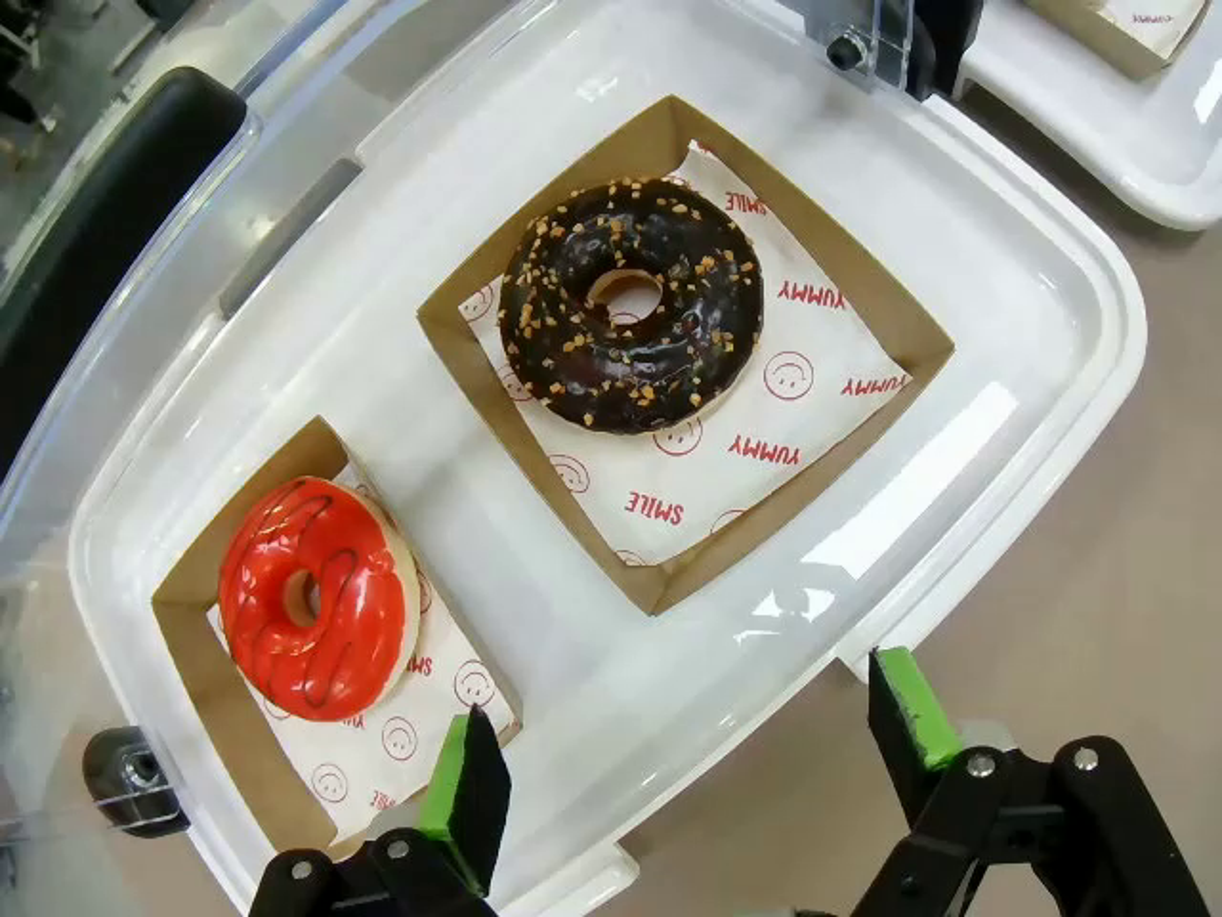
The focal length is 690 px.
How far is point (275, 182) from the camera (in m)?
0.273
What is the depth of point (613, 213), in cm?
23.0
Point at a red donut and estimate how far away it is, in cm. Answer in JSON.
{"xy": [325, 667], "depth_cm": 23.7}
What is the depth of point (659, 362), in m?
0.219
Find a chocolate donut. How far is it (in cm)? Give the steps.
Position in the image: (638, 377)
Endpoints: (503, 336), (760, 277)
Apparent size = √((760 − 503)² + (336 − 277)²) = 264 px
Real size ≈ 8.9 cm
Distance = focal length × real size / apparent size = 690 × 8.9 / 264 = 23.3 cm
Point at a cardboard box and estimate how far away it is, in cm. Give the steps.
Position in the image: (652, 144)
Endpoints: (536, 195), (816, 496)
Apparent size = √((816 − 536)² + (496 − 195)²) = 411 px
Real size ≈ 14.8 cm
Distance = focal length × real size / apparent size = 690 × 14.8 / 411 = 24.8 cm
